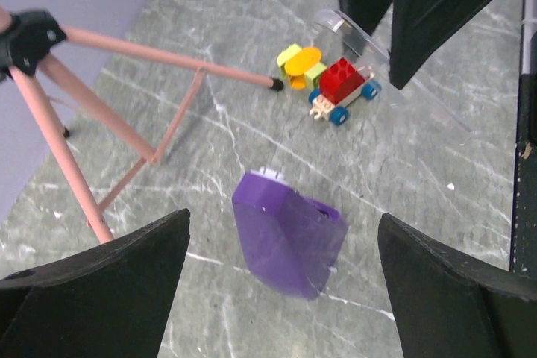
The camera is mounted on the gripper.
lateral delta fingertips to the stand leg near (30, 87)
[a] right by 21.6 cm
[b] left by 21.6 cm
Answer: [b] left by 21.6 cm
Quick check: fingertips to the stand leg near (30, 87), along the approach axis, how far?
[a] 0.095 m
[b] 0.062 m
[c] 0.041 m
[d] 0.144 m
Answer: [d] 0.144 m
